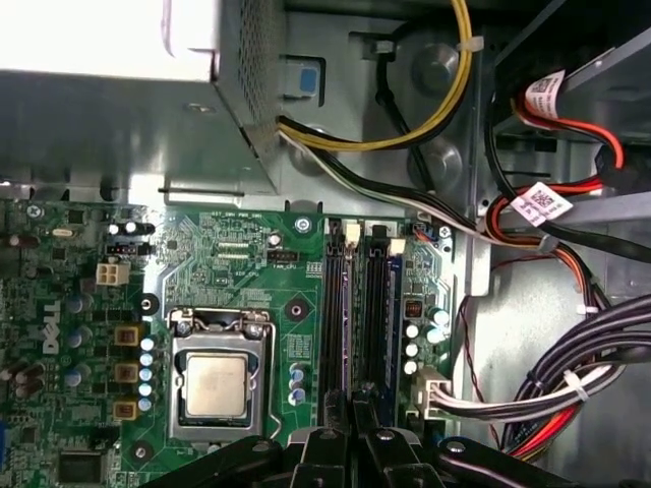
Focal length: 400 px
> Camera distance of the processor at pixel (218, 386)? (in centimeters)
Approximately 19.8cm.
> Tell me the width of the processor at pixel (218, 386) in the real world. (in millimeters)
Approximately 30mm.
